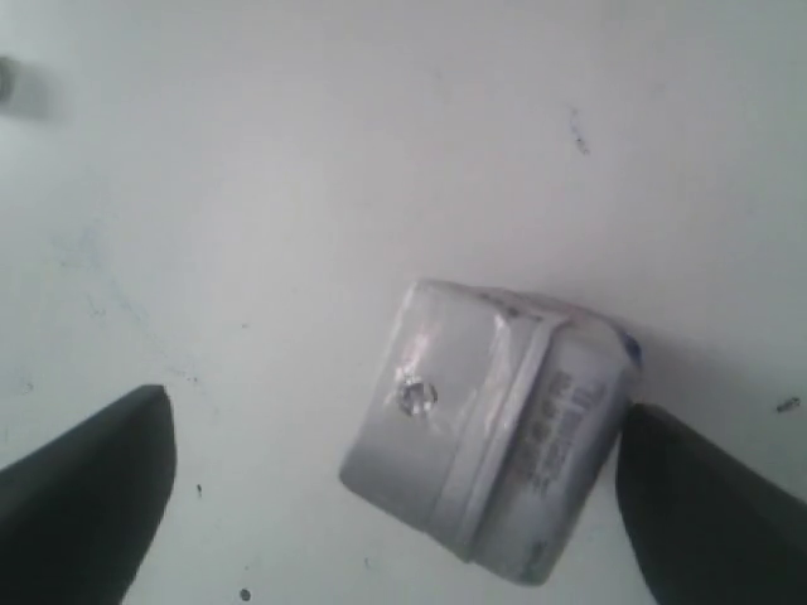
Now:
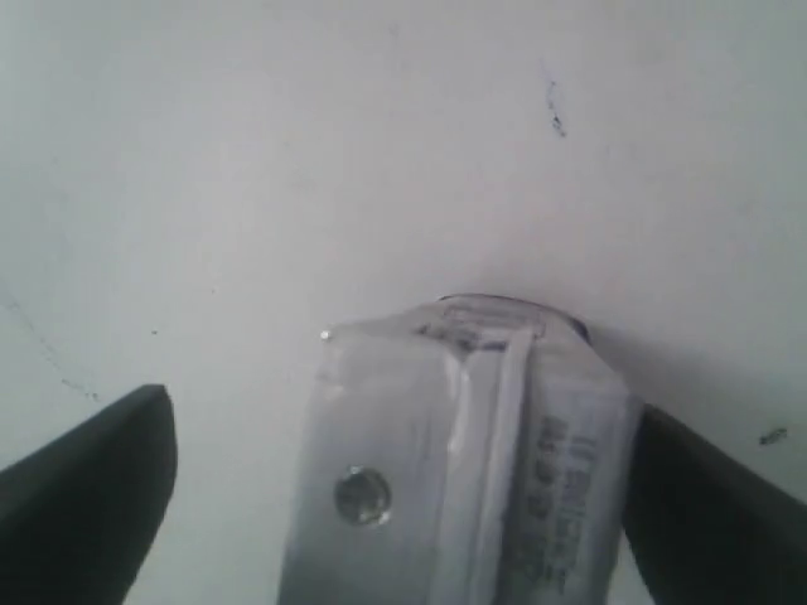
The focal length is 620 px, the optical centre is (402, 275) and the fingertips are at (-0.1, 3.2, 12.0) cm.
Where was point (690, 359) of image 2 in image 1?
[708, 349]
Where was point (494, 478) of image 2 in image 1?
[514, 402]
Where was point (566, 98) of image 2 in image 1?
[587, 123]
